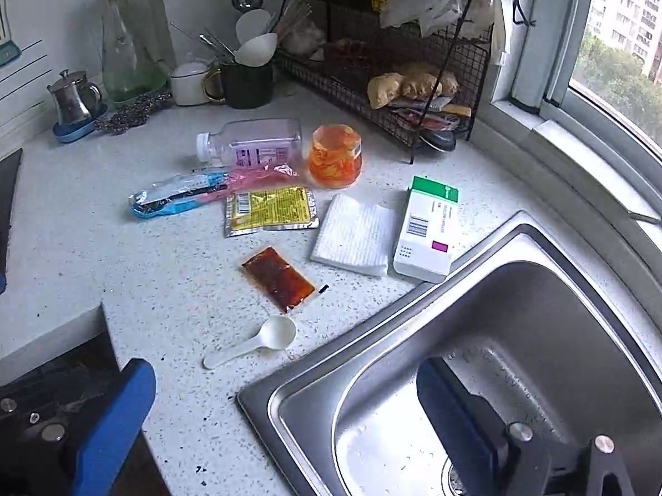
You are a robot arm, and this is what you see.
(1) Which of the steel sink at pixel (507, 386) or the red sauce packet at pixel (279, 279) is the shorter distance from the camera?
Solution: the red sauce packet
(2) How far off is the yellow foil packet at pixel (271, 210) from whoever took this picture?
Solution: 37 centimeters
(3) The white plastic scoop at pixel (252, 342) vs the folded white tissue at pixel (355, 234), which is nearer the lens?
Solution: the white plastic scoop
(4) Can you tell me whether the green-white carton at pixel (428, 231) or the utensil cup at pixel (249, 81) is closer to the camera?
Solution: the green-white carton
